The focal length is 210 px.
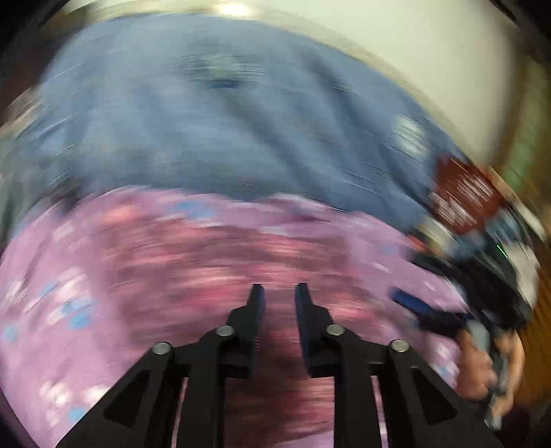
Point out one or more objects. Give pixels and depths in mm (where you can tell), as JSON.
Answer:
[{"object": "pale wall", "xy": [413, 52]}, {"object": "blue checked cloth", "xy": [224, 121], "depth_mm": 391}, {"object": "dark red packet", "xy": [461, 193]}]

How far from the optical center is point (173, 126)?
35.7 cm

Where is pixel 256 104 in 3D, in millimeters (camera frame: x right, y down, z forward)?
(-47, -276, 386)

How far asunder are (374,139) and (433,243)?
15.05 inches

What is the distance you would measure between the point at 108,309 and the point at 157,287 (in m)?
0.071

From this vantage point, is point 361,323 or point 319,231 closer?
point 361,323

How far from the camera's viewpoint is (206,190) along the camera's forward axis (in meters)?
0.418

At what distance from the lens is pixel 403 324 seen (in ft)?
0.969

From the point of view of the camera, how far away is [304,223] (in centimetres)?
44.3

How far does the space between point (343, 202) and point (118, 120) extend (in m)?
0.565

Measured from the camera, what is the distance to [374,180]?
0.520 metres

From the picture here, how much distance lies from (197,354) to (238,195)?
0.405 meters

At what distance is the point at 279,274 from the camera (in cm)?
28.1

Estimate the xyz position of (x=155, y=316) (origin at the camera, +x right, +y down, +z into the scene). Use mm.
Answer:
(-135, 88, 197)

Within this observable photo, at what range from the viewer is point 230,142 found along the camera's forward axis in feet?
1.335

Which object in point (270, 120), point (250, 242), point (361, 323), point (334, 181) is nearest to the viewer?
point (361, 323)

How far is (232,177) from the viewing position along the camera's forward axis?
0.429 metres

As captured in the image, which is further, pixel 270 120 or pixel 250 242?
pixel 270 120
